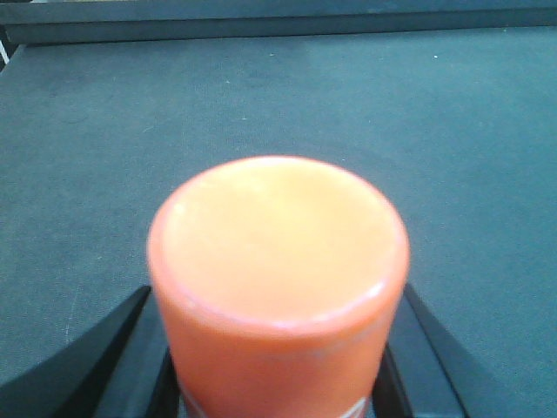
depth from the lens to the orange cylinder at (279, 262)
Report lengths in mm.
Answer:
74mm.
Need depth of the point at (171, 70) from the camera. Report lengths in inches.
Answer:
30.0in.
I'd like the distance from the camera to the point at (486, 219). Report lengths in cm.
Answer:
50.3cm.
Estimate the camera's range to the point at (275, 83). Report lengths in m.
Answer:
0.734m.
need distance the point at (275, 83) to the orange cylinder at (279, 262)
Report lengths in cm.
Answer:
68.8cm.
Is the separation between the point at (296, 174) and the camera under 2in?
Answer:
No.
